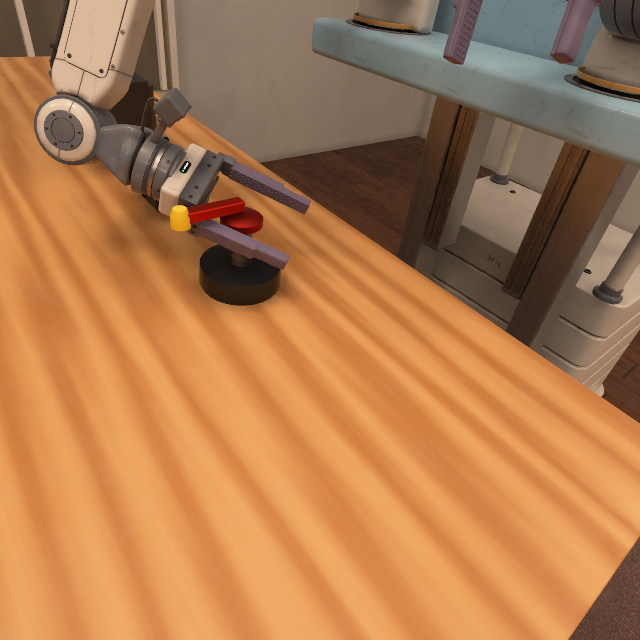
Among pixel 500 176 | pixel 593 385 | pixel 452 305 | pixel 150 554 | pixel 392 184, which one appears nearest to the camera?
pixel 150 554

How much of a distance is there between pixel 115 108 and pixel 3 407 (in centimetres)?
49.7

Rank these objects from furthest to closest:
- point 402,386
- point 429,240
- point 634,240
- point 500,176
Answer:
point 500,176, point 429,240, point 634,240, point 402,386

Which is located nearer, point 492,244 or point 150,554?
point 150,554

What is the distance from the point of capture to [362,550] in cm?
34.2

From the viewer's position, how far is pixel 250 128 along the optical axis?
2.555 meters

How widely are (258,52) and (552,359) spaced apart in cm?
212.3

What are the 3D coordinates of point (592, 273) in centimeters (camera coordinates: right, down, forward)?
(54.4, -9.3, 93.2)

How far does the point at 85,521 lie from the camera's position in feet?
1.092

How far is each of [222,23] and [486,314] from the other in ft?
6.303

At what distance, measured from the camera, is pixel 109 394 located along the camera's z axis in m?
0.420

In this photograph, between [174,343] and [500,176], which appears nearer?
[174,343]

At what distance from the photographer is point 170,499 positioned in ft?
1.158

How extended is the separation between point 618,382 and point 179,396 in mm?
1699

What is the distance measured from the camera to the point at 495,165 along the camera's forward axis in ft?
10.101

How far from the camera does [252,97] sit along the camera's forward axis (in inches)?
96.75

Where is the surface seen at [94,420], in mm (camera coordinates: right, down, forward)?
(-192, 86, 397)

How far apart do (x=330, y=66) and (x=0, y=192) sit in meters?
2.411

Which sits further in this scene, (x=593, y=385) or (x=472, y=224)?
(x=593, y=385)

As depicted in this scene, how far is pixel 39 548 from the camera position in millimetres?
316

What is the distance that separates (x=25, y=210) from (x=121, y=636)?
56.6 cm

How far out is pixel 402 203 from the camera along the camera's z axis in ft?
8.343

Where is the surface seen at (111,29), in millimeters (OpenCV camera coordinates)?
(-198, -276, 443)
